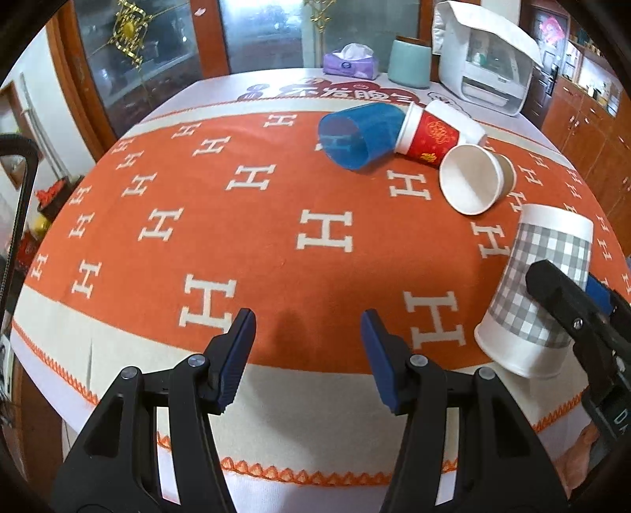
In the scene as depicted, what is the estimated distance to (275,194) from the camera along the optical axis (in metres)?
0.24

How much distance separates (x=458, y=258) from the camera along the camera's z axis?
186 mm

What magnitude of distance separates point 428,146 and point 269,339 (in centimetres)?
25.1

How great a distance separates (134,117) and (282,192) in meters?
1.45

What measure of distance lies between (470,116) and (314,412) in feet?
1.96

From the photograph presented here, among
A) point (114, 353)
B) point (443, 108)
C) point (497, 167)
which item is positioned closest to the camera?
point (114, 353)

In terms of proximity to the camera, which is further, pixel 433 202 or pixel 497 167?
pixel 433 202

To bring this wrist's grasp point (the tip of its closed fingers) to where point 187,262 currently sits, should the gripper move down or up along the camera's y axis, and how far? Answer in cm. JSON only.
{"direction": "up", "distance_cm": 2.4}

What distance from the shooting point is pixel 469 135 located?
24.4cm

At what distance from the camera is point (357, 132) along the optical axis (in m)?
0.22

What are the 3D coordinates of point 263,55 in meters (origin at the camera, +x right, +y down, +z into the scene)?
(-0.148, -0.617, 0.580)

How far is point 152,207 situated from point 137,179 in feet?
0.30

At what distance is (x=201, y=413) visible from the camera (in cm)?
5.5

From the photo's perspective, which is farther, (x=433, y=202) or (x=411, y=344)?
(x=433, y=202)

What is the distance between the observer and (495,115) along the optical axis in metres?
0.43

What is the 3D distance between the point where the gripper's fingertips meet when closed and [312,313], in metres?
0.04

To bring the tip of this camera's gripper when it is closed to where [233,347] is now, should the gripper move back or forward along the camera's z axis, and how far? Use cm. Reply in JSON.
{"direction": "back", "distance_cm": 4.2}

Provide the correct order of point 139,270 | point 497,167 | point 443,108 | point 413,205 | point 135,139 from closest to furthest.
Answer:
1. point 497,167
2. point 139,270
3. point 413,205
4. point 443,108
5. point 135,139

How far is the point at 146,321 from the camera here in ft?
0.52

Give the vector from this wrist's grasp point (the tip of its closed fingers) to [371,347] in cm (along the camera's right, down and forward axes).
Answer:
(2.7, 0.8, -3.3)

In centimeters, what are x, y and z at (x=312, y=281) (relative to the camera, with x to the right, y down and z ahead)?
(0.2, 2.4, 18.0)

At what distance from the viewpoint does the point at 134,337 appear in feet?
0.50

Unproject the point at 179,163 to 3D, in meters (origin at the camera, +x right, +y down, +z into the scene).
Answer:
(-0.181, -0.119, 0.285)

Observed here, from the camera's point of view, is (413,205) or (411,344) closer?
(411,344)

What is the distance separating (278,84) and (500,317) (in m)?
0.60

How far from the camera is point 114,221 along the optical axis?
23.0cm

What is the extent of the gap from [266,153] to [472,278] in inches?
10.43
